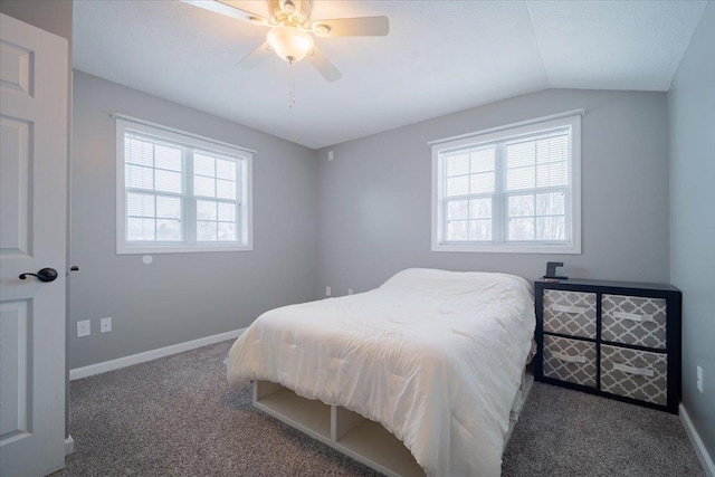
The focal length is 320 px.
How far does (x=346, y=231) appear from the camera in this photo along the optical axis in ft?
14.2

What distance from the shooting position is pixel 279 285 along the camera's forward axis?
4.17 metres

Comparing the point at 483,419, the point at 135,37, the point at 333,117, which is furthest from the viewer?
the point at 333,117

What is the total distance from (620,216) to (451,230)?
1.44m

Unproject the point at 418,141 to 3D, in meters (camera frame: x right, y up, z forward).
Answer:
(0.71, 1.13, 3.68)

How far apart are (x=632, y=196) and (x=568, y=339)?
1.23 meters

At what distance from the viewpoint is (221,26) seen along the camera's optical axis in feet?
6.68

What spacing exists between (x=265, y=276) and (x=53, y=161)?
2645mm

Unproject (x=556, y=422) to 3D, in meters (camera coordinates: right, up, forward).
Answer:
(1.22, -1.13, 1.94)

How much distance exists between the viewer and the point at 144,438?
70.0 inches

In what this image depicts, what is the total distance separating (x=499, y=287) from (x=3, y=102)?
125 inches

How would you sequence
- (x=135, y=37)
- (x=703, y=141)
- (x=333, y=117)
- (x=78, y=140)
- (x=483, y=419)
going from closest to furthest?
(x=483, y=419) → (x=703, y=141) → (x=135, y=37) → (x=78, y=140) → (x=333, y=117)

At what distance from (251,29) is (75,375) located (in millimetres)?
2966

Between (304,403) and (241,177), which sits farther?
(241,177)

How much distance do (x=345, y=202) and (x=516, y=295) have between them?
2.49 meters

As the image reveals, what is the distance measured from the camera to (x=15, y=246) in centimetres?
140

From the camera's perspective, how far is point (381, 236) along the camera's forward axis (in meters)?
3.99

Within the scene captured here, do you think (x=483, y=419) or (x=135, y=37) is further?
(x=135, y=37)

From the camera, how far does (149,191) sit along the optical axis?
3.04m

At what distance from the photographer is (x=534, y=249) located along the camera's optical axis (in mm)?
2912

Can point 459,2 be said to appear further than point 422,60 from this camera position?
No

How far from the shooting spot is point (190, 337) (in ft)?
10.8

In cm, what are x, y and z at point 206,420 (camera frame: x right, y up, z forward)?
(-94, -113, 196)
